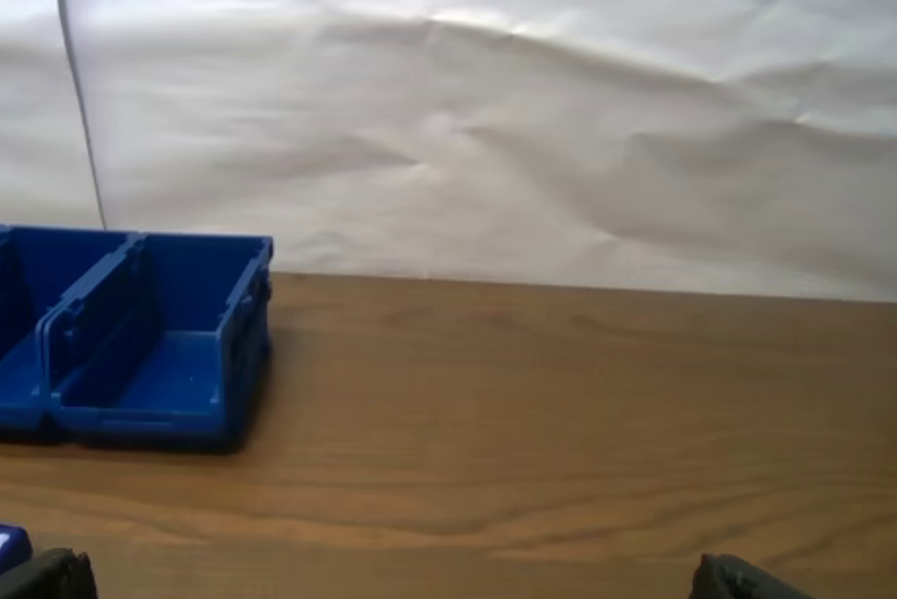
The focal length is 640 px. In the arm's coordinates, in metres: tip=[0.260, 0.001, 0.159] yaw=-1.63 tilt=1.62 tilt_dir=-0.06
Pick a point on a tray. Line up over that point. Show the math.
Tray: pixel (167, 383)
Where the gripper would land: below the picture
Offset right in the picture ≈ -0.169 m
Offset up in the picture ≈ 0.278 m
Picture right, in the arm's axes = (cos(yaw), sin(yaw)) = (cos(-1.63), sin(-1.63)) = (-0.059, -0.998)
Picture up, in the arm's axes = (-sin(yaw), cos(yaw)) = (0.998, -0.059)
Move = offset right × picture right + offset up × picture up = -0.169 × (-0.059, -0.998) + 0.278 × (0.998, -0.059) = (0.287, 0.152) m
Goal = tip + move = (0.260, 0.001) + (0.287, 0.152) = (0.547, 0.153) m
Length of the move = √(0.287² + 0.152²) = 0.325 m
Lined up already (within 0.02 m)? 0.325 ≥ 0.02, so no
